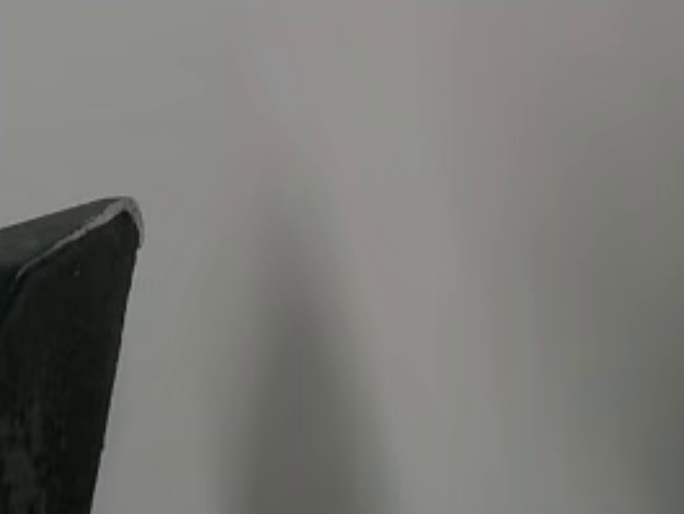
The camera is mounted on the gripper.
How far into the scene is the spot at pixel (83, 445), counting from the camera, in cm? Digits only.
8.6
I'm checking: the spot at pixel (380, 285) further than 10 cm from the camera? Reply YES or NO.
YES
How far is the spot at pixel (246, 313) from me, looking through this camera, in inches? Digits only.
5.4
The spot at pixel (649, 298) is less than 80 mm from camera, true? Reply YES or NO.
NO
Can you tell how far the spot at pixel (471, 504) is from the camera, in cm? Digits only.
12.0
